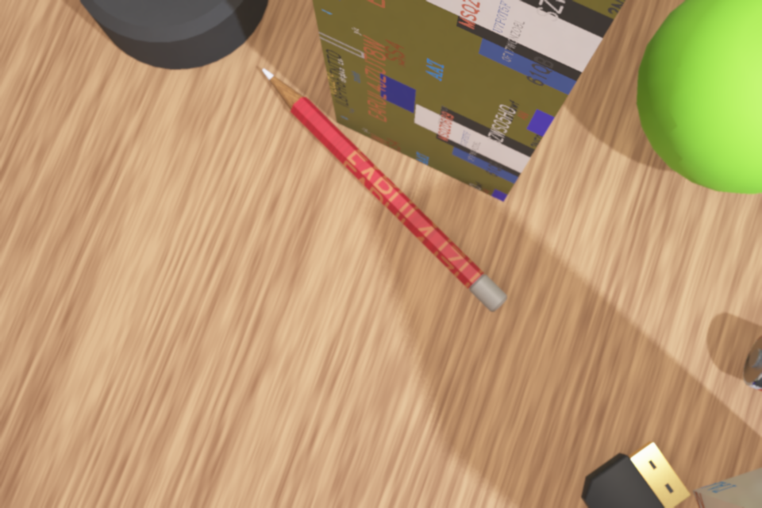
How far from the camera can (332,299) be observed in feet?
1.068

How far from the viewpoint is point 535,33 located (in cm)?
18.8

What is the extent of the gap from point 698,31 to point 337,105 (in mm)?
127

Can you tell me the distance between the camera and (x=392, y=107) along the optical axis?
285 millimetres

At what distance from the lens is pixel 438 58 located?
227 mm

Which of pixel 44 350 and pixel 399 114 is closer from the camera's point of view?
pixel 399 114

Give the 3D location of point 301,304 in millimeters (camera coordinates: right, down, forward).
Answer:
(-31, 19, 325)

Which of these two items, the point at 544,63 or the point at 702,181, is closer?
the point at 544,63

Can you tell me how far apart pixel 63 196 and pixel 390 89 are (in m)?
0.147

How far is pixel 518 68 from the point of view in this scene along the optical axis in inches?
8.24

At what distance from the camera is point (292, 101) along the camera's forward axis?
1.084 ft

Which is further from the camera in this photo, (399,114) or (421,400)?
(421,400)

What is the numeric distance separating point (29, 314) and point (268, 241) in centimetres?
9.6

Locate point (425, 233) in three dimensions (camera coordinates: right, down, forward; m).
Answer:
(0.017, -0.008, 0.321)

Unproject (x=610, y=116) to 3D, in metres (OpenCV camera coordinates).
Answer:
(0.091, -0.055, 0.336)

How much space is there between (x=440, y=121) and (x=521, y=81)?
61mm

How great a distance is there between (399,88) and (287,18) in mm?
102

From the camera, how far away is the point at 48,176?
335mm

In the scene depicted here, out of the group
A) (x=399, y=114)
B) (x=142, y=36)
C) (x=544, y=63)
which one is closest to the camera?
(x=544, y=63)

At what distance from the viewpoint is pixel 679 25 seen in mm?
286

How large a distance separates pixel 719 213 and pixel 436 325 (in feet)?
0.391

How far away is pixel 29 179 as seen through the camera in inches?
13.17

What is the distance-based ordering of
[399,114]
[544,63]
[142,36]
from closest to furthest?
1. [544,63]
2. [399,114]
3. [142,36]
